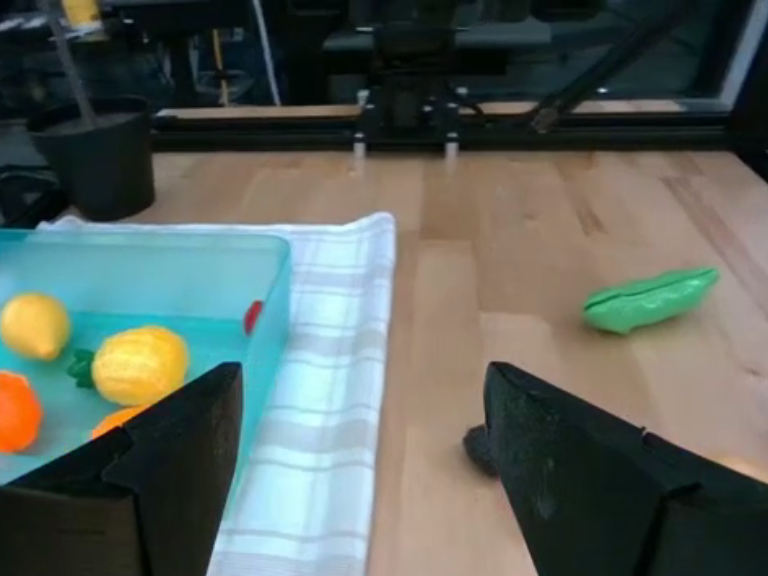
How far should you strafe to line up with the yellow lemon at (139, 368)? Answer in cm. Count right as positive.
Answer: -11.2
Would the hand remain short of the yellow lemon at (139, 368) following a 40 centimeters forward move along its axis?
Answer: nope
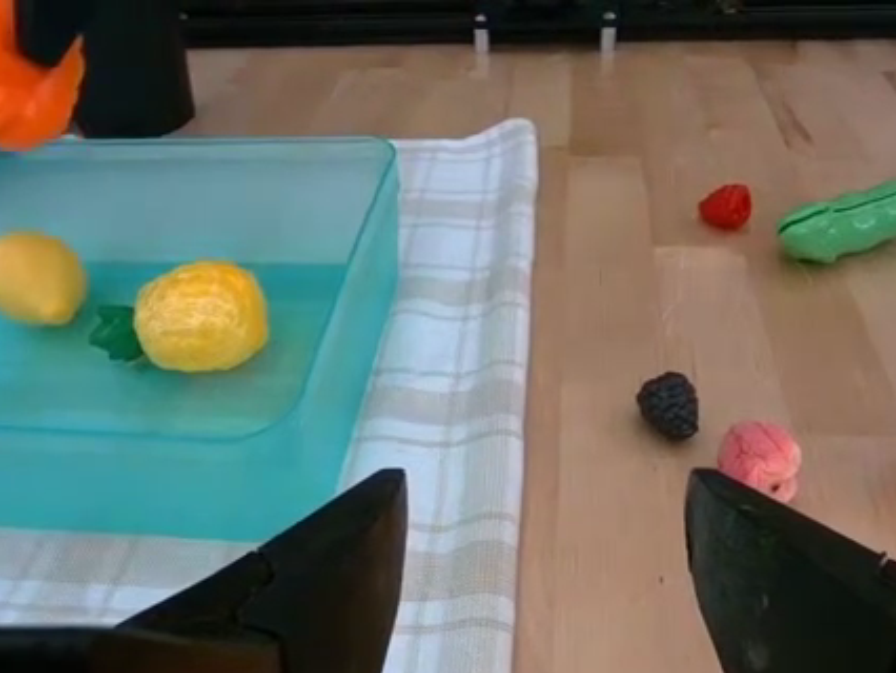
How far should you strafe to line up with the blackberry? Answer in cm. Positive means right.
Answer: 5.8
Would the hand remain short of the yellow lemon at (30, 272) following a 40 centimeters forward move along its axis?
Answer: nope
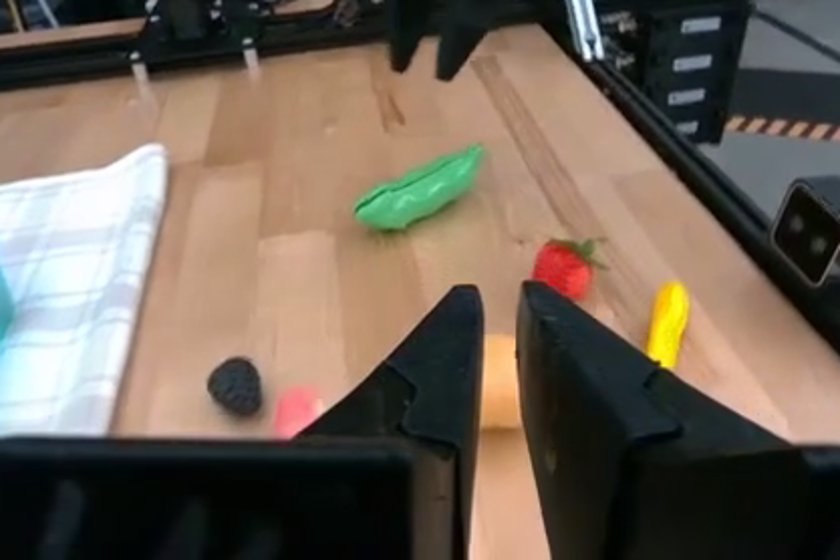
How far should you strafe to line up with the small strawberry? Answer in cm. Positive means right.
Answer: 5.4
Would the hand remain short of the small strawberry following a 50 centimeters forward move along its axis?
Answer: nope
